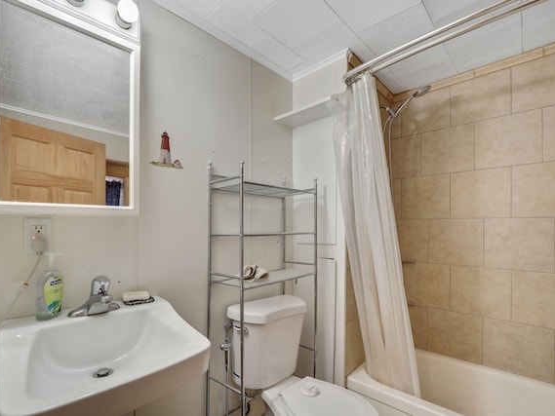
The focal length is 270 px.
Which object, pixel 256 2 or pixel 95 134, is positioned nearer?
pixel 95 134

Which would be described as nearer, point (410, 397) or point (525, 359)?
point (410, 397)

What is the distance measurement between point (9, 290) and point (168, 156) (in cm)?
73

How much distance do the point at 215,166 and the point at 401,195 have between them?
1377 mm

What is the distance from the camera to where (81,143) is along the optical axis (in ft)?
3.20

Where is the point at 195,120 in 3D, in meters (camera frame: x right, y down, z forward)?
(-0.42, -0.44, 1.37)

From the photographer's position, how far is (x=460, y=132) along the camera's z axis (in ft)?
5.90

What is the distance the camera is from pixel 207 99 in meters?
1.43

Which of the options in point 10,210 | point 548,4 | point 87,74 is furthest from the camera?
point 548,4

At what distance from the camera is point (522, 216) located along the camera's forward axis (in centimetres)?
159

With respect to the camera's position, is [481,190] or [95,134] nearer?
[95,134]

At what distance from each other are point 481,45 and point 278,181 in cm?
134

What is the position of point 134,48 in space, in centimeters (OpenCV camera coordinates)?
(-57, -63, 107)

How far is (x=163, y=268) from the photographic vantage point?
122 cm

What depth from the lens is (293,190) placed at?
62.9 inches

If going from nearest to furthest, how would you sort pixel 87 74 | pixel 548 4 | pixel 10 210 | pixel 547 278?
pixel 10 210 < pixel 87 74 < pixel 548 4 < pixel 547 278

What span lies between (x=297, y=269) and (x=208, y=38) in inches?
56.5

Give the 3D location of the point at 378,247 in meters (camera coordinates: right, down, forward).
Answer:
(0.50, 0.20, 1.38)

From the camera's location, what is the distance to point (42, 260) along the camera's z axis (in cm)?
91

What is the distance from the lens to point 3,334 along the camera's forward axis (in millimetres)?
760

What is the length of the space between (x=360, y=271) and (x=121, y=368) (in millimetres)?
1143

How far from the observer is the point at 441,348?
1.85 metres

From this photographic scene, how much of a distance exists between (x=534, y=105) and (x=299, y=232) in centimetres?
149
